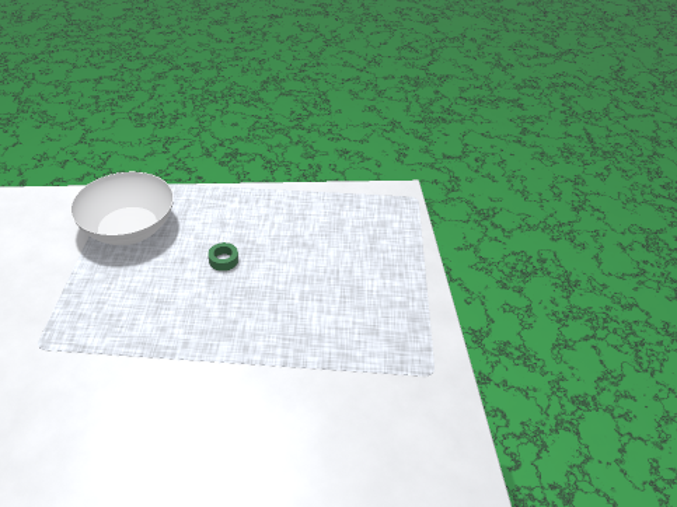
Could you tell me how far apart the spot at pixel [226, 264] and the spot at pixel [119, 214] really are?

25.4 centimeters

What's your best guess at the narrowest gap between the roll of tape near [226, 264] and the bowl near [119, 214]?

9.5 centimeters

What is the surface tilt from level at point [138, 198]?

48°

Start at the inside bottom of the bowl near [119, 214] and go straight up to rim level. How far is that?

5.6 centimeters

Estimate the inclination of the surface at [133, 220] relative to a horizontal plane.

0°

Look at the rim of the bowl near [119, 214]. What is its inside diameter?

17.5 centimeters

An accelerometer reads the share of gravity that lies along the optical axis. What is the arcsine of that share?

44°

